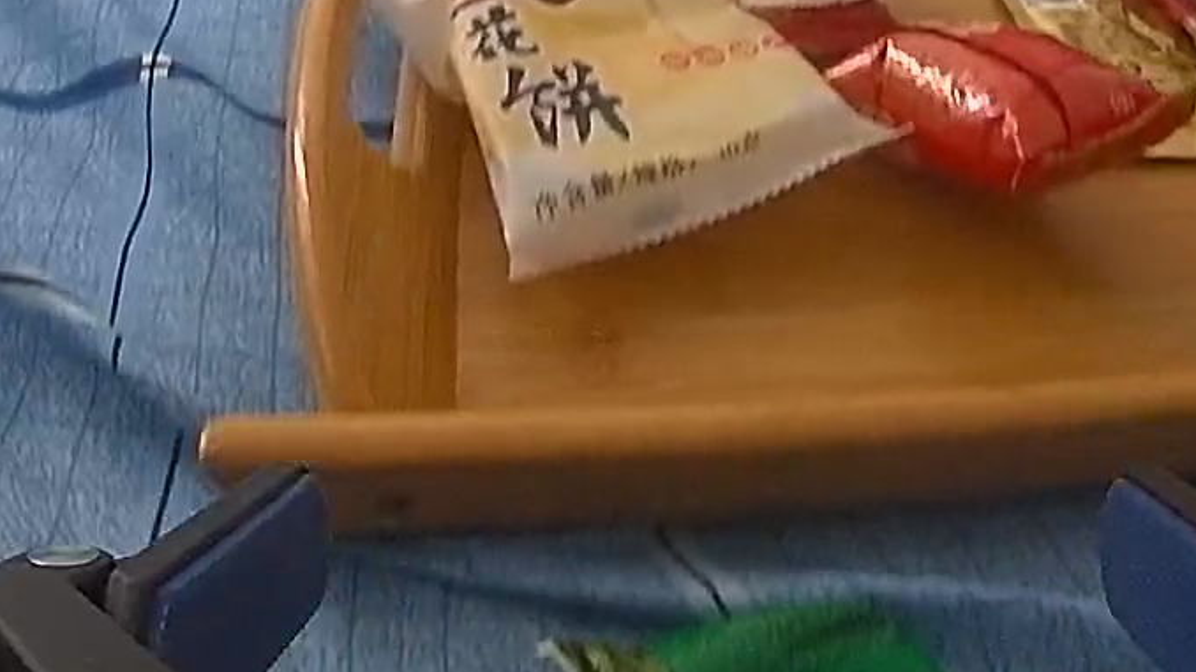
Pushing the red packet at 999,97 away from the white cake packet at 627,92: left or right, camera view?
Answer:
right
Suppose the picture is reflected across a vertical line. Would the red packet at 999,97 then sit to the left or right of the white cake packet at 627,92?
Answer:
left
